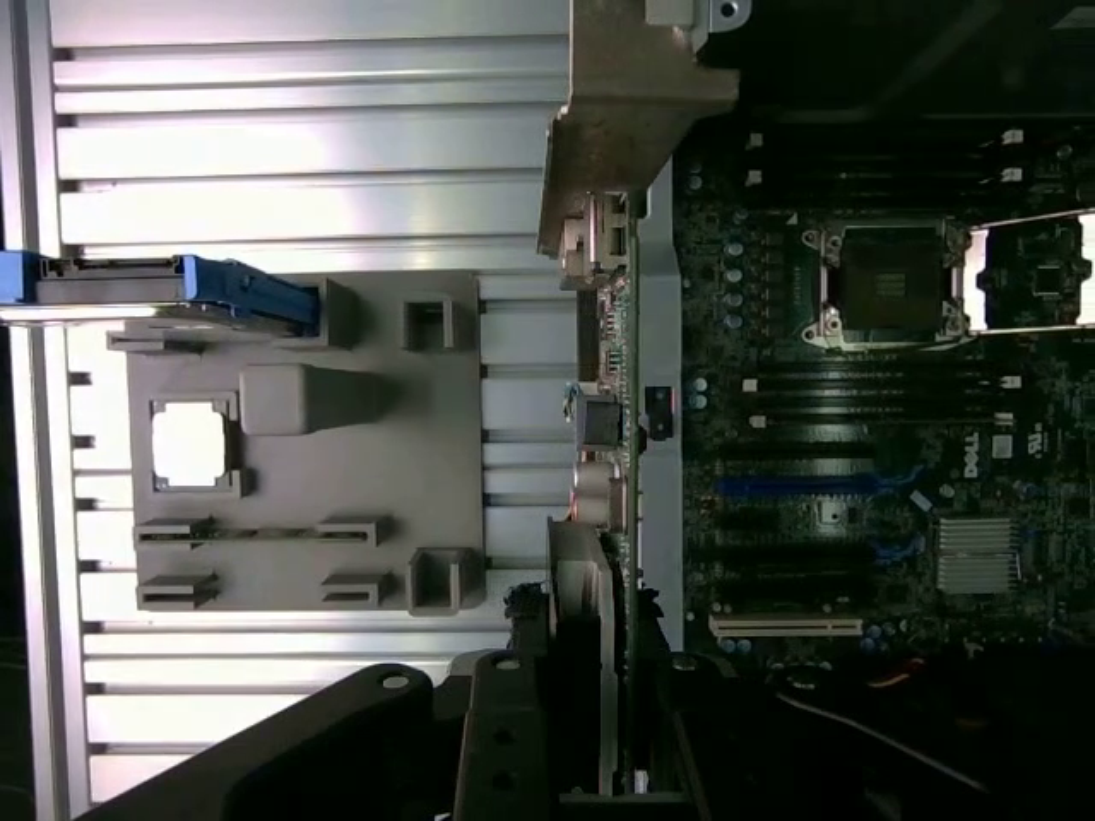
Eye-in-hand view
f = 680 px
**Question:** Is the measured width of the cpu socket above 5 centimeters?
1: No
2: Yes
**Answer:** 2: Yes

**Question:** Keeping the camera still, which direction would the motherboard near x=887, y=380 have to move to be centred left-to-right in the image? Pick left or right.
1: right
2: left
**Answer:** 2: left

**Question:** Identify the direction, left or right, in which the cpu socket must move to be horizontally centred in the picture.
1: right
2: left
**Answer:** 2: left

